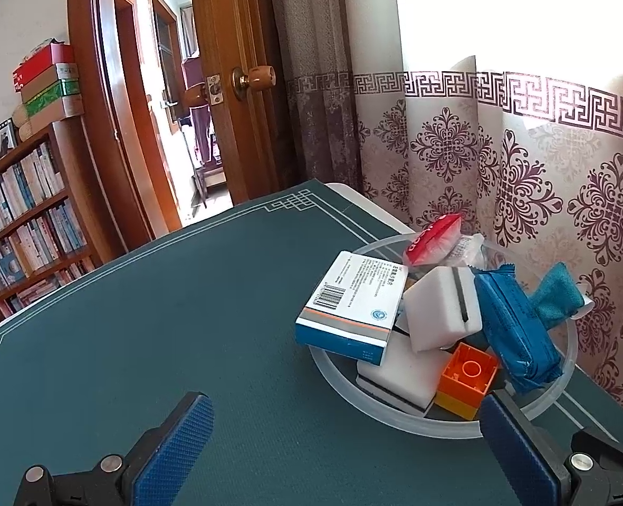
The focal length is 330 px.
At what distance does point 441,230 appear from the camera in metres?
0.261

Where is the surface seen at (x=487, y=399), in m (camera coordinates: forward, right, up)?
(0.091, 0.060, -0.049)

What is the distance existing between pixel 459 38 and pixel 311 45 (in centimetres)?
43.8

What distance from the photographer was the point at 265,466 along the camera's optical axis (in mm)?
186

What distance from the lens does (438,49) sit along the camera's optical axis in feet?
1.470

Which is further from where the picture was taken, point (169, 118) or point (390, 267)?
point (169, 118)

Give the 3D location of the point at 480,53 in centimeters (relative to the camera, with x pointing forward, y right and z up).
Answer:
(35.7, 22.7, 30.0)

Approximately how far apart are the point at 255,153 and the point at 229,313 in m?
0.454

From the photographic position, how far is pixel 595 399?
6.47 inches

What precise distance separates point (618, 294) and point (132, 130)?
5.577 ft

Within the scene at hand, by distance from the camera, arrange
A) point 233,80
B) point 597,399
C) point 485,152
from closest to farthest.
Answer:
point 597,399 < point 485,152 < point 233,80

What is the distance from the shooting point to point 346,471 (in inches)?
6.89

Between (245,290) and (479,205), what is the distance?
37.9 cm

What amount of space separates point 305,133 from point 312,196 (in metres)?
0.404

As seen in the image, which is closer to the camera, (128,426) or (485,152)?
(128,426)

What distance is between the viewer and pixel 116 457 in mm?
65

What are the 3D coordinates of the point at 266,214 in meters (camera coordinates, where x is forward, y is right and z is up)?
(0.514, -0.072, 0.062)

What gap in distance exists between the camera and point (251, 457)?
19.4 cm

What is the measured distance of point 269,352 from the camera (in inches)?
10.83

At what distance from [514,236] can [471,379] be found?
24.0 centimetres

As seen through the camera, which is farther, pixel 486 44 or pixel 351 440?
pixel 486 44

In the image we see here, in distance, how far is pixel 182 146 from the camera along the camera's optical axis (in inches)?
109.91

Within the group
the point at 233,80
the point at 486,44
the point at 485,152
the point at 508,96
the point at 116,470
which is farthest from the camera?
the point at 233,80
